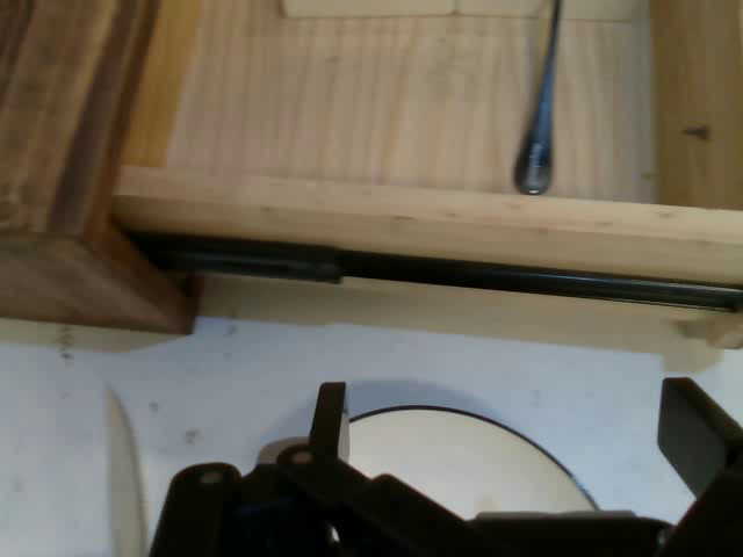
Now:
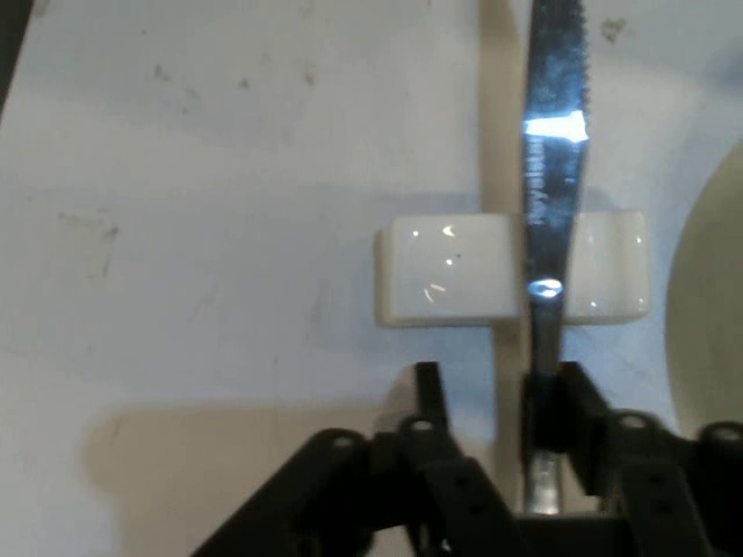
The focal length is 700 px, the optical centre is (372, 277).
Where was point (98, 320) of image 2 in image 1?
out of view
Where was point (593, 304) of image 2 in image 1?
out of view
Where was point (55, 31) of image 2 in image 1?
out of view
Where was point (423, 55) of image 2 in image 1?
[82, 466]
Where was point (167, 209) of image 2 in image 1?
out of view
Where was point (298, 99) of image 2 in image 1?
[10, 503]
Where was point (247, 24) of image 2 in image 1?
out of view
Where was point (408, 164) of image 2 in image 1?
[72, 537]
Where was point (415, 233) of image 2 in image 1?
out of view
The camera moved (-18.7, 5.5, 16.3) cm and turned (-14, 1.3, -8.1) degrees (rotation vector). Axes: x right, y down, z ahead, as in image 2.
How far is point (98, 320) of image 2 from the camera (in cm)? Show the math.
Same point in image 1: out of view, so can't triangulate
Depth: about 21.6 cm
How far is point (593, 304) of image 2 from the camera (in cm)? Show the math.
Same point in image 1: out of view, so can't triangulate
Depth: about 19.8 cm
